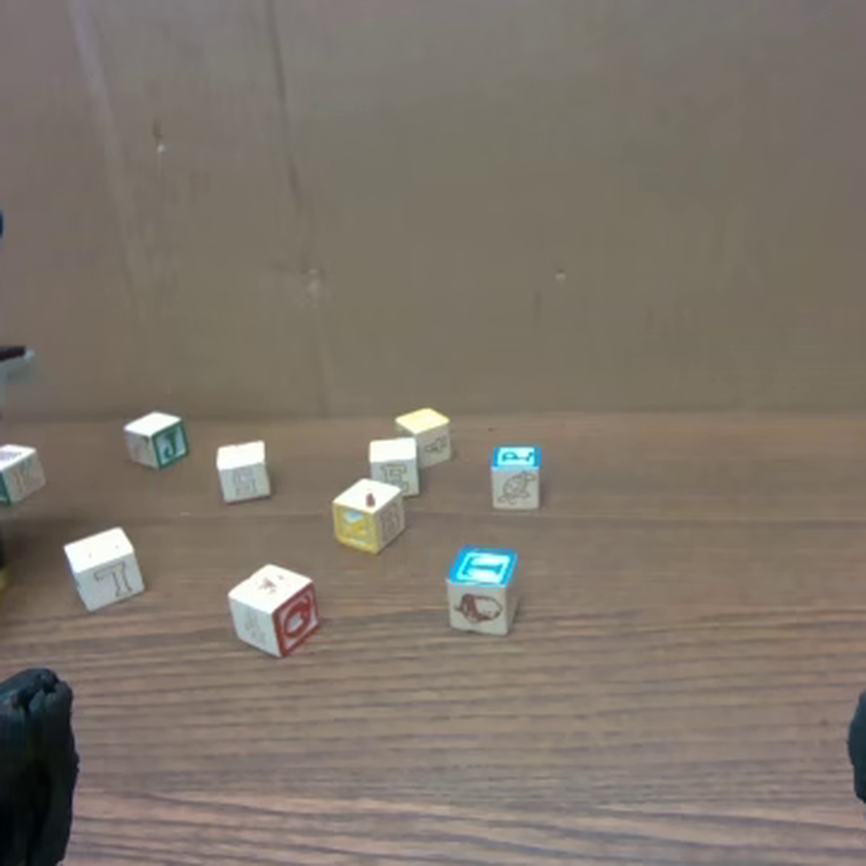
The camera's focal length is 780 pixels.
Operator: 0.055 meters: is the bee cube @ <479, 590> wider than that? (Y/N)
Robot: N
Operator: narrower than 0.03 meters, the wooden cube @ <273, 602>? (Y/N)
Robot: N
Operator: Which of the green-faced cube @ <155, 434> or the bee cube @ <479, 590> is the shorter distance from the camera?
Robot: the bee cube
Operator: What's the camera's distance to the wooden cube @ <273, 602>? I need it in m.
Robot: 0.377 meters
